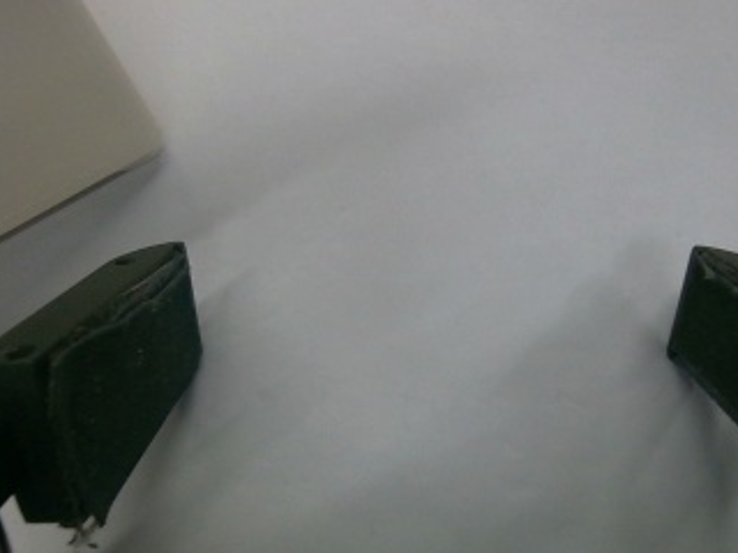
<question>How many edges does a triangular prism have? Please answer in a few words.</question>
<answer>Nine edges.</answer>
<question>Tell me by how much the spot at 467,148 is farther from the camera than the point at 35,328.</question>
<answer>About 5.2 cm</answer>
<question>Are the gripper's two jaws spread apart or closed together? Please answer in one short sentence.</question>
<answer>The two jaws are spread apart.</answer>
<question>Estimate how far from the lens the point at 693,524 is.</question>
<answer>About 8.4 cm</answer>
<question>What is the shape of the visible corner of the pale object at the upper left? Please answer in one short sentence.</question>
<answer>It is an angular corner formed by two fairly straight edges.</answer>
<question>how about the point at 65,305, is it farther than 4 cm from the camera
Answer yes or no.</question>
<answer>Yes</answer>
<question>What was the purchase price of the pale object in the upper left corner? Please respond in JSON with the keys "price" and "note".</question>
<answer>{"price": null, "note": "The price cannot be determined from the photo."}</answer>
